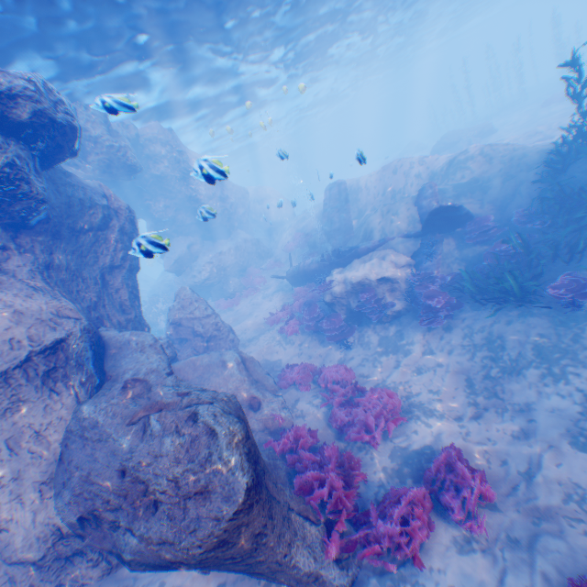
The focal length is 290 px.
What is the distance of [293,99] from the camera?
3428 cm

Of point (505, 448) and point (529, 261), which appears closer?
point (505, 448)

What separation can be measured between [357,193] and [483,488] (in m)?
18.6

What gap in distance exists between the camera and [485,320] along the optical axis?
953cm

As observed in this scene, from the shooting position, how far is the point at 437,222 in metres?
12.1

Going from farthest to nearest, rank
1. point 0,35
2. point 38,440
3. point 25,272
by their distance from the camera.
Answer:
point 0,35
point 25,272
point 38,440

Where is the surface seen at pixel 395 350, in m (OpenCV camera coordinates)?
(3.91, 2.19, 11.23)

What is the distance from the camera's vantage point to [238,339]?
1436 cm

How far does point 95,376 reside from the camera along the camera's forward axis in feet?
22.4

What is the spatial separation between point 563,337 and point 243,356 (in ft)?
31.8

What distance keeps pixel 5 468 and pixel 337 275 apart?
465 inches

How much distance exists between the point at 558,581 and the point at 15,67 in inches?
719

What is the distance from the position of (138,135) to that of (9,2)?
11.2m

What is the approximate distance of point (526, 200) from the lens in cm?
1128

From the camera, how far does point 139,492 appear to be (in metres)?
4.91

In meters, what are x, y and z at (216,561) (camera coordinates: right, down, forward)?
(-1.20, 4.21, 4.61)

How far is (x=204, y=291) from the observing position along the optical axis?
24.0 metres

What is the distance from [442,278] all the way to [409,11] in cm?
2820

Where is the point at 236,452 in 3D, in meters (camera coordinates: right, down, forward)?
(-0.94, 2.62, 4.83)

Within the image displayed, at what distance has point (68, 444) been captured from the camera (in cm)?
584

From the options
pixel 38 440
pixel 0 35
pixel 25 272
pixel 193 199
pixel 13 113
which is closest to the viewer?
pixel 38 440

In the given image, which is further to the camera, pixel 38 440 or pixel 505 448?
pixel 505 448

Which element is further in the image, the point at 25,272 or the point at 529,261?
the point at 529,261
